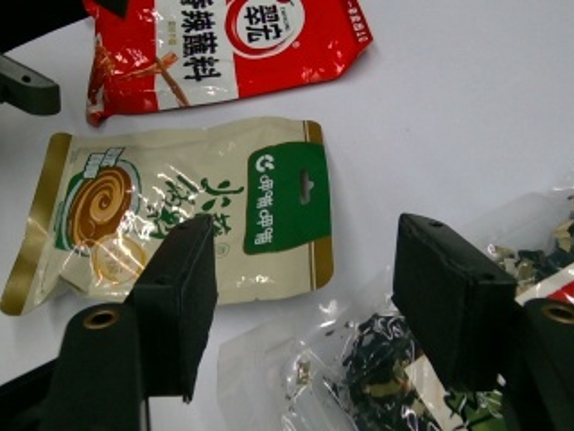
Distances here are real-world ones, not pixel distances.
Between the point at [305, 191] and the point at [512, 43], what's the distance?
18.8 cm
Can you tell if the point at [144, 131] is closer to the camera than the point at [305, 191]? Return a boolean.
false
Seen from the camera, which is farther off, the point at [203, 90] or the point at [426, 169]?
the point at [203, 90]
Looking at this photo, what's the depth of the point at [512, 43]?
27.1 cm
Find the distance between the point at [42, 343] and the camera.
20.7 cm
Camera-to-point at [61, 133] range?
25.6 cm
